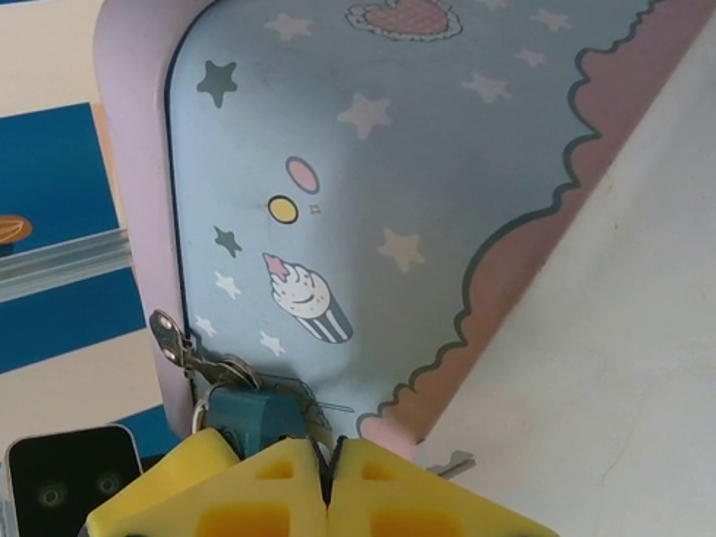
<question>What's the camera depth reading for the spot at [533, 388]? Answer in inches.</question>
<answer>about 10.1 inches</answer>
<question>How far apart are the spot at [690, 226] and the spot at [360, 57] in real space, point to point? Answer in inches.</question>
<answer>about 5.0 inches</answer>
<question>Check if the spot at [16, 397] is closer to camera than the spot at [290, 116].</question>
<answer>no</answer>
